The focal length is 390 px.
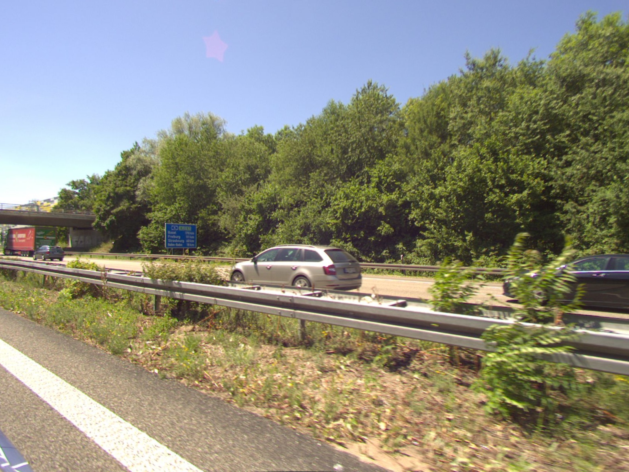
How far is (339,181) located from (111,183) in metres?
45.3

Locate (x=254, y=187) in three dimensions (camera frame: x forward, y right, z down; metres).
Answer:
(46.19, -7.12, -5.56)

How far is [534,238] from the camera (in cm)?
2473

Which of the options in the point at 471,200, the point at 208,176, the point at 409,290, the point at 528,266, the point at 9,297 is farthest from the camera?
the point at 208,176

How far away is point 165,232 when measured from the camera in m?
42.9

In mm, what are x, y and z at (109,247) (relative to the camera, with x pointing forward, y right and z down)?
(67076, -35765, 1987)

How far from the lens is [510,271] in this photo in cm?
410

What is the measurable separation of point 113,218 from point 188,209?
1878cm

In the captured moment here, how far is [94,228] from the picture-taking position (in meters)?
63.6

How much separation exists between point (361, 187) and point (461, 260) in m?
29.6

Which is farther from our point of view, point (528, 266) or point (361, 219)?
point (361, 219)

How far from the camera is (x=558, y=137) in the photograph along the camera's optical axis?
80.4 ft

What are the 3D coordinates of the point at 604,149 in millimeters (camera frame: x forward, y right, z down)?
(23504, 16897, -4905)

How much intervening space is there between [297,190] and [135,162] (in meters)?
36.8

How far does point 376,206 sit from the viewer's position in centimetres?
3015

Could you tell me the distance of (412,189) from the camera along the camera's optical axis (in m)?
30.2

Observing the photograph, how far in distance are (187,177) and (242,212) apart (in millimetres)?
13773

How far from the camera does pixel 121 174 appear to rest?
63348mm

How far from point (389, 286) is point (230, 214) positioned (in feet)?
116

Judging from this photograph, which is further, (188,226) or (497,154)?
(188,226)

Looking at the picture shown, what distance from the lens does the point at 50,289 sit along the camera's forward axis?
37.3 feet

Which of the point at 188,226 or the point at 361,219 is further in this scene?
the point at 188,226

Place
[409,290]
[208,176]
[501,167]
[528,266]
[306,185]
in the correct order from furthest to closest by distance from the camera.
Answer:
[208,176] → [306,185] → [501,167] → [409,290] → [528,266]
